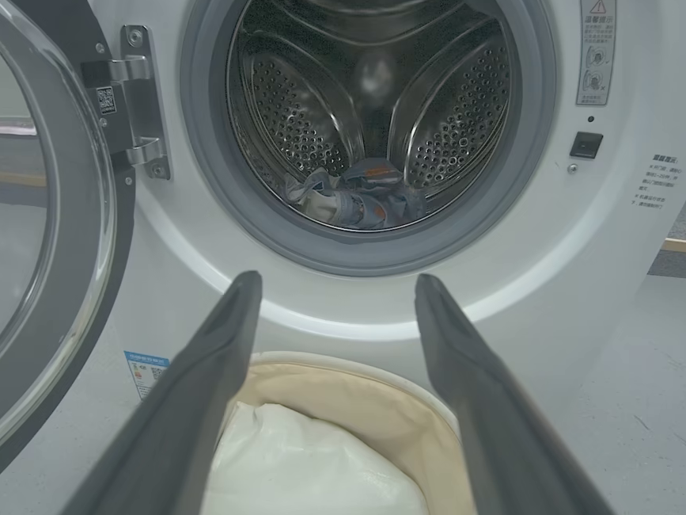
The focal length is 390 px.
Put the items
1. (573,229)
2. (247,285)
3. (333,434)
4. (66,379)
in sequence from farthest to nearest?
1. (333,434)
2. (573,229)
3. (66,379)
4. (247,285)

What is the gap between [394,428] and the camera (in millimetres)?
483

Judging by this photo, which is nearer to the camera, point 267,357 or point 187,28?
point 187,28

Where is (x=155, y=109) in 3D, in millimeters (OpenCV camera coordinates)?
(-178, -140, 364)

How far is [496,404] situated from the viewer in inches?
2.57

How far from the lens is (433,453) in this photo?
0.437 meters

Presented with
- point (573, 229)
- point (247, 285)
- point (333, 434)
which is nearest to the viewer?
point (247, 285)

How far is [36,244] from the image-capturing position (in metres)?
0.284

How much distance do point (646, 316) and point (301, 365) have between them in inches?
35.87

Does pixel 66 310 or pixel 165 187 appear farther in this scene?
pixel 165 187

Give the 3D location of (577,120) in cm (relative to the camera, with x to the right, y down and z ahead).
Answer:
(19.9, -11.7, 32.1)

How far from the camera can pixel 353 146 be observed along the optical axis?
2.334 ft

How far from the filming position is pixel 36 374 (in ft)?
0.789

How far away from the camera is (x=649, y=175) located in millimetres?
320

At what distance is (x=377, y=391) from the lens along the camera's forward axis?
1.547 ft

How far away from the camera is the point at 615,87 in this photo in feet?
0.991

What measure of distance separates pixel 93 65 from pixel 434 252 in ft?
1.132

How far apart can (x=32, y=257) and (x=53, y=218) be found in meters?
0.033

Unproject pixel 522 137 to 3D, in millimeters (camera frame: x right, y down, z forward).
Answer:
(157, -105, 333)

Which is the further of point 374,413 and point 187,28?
point 374,413

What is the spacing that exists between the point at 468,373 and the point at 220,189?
14.92 inches

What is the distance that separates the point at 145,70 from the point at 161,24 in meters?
0.043

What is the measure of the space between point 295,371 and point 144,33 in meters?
0.393
